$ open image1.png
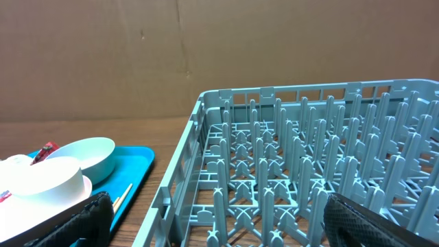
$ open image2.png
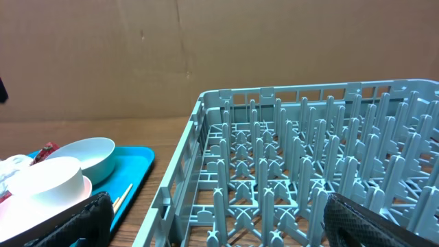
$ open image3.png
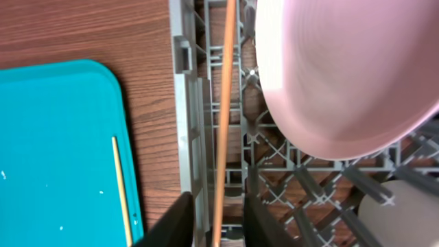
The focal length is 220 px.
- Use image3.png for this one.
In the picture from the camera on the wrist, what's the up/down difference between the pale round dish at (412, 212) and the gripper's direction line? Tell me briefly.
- About 7.8 cm down.
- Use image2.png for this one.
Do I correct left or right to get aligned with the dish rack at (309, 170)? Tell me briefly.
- Pretty sure it's right.
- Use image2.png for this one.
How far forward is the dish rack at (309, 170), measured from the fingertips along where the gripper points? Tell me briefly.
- About 14.9 cm.
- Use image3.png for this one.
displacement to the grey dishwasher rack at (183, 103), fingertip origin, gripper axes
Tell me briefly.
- That's 2.7 cm left, 1.1 cm up and 9.7 cm forward.
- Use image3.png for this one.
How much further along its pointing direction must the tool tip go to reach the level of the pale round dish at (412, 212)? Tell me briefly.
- Around 6.9 cm to go.
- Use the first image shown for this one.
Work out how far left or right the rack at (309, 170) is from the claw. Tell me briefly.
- 11.1 cm right, approximately.
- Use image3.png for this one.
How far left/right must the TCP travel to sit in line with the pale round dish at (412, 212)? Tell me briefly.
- 16.6 cm right, approximately.
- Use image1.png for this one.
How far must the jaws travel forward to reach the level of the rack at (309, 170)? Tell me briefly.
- 14.9 cm.
